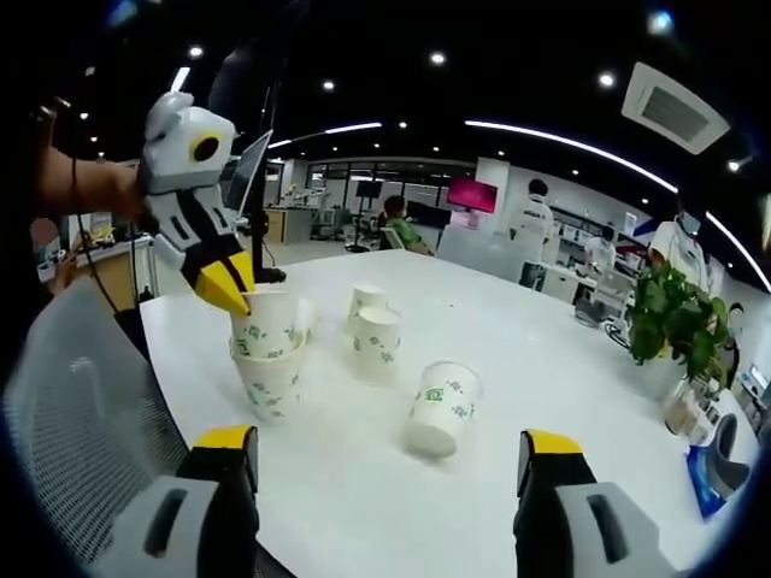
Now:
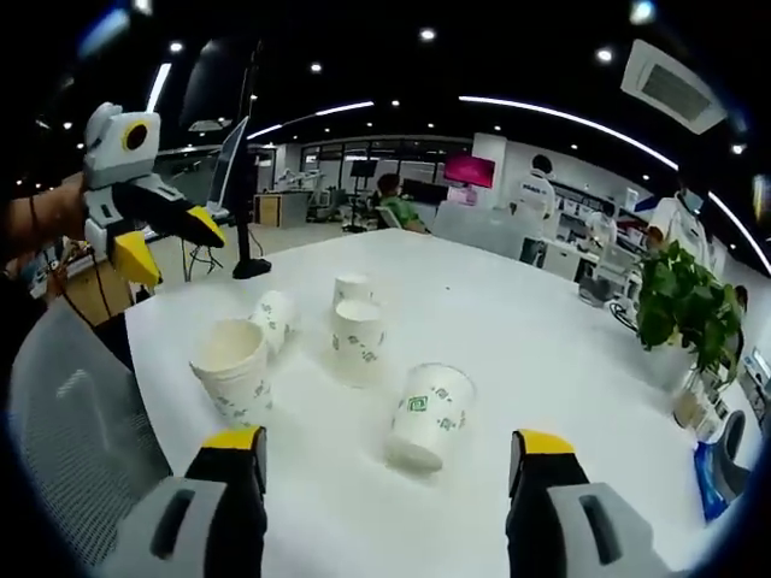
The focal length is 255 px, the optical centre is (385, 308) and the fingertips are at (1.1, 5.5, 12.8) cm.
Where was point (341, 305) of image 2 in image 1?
[363, 310]
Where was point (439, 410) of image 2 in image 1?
[453, 400]
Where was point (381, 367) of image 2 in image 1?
[396, 368]
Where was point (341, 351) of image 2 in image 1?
[362, 351]
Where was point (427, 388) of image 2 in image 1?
[442, 381]
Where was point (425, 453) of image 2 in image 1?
[442, 436]
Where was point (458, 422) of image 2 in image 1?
[469, 411]
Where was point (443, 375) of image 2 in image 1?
[456, 371]
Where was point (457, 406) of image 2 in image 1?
[467, 398]
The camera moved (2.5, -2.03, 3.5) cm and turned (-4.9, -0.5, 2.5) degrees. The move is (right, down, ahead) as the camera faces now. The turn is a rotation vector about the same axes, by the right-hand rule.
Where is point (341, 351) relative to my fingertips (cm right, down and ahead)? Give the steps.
Same point in image 1: (362, 351)
Lens distortion: small
With the camera's turn undone = (362, 351) rotated by (4.9, 0.5, -2.5) degrees = (366, 330)
Shift in x = 366 − 341 = 25 px
Pixels from centre = 366 − 385 = -19 px
Depth = (focal length × move right − pixels from centre × move ahead) ÷ shift = (255 × 2.5 − (-19) × 3.5) ÷ 25 = (637.5 − (-66.5)) ÷ 25 = 704 ÷ 25 = 28.2 cm
Right of the camera = (x − centre x) × depth ÷ focal length = (341 − 385) × 28.2 ÷ 255 = -4.9 cm
Down from the camera = (y − centre y) × depth ÷ focal length = (351 − 308) × 28.2 ÷ 255 = 4.8 cm
Offset = (right, down, depth) − fingertips = (-4.9, 4.8, 28.2) − (1.1, 5.5, 12.8) = (-6.0, -0.7, 15.4) cm
Is that point where the fingertips would close? no
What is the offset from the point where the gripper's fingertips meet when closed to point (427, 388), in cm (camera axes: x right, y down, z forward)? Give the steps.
Same point in image 1: (442, 381)
Lens distortion: small
With the camera's turn undone = (442, 381) rotated by (4.9, 0.5, -2.5) degrees = (446, 356)
Shift in y = 356 − 388 = -32 px
Pixels from centre = 356 − 308 = 48 px
Depth = (focal length × move down − pixels from centre × move ahead) ÷ shift = (255 × (-2.03) − 48 × 3.5) ÷ (-32) = (-517.65 − 168) ÷ (-32) = -685.65 ÷ (-32) = 21.4 cm
Right of the camera ≈ 3.6 cm
Down from the camera ≈ 7.0 cm
Offset = (right, down, depth) − fingertips = (3.6, 7.0, 21.4) − (1.1, 5.5, 12.8) = (2.5, 1.5, 8.6) cm
Is that point where the fingertips would close? no
